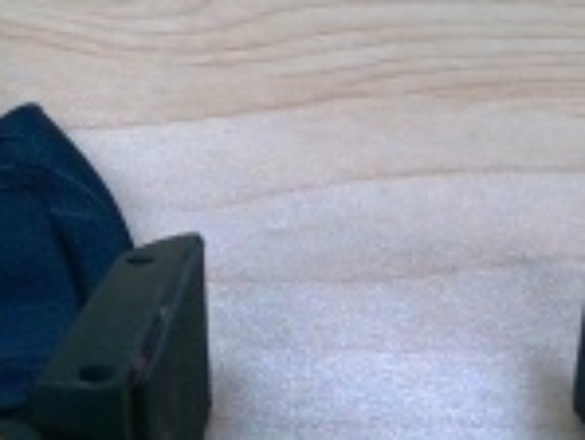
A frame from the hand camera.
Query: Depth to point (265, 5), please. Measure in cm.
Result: approximately 14.8 centimetres
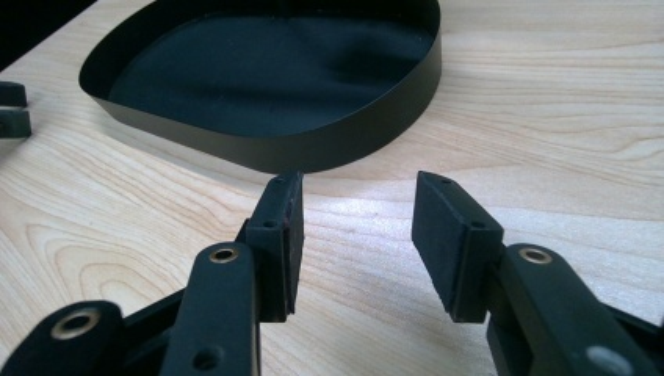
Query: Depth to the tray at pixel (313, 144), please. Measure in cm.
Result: approximately 16.1 centimetres
